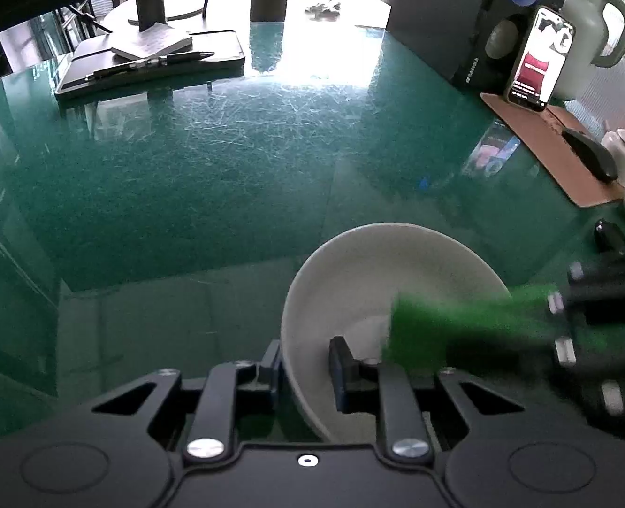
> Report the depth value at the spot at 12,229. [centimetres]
~19.8 centimetres.
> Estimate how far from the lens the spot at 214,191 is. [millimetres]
~240 millimetres.
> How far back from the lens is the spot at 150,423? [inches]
~2.6 inches.
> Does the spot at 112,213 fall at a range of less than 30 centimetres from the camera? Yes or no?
Yes.
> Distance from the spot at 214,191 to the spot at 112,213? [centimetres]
~7.7 centimetres.
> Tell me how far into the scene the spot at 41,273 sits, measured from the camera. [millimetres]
~183 millimetres.
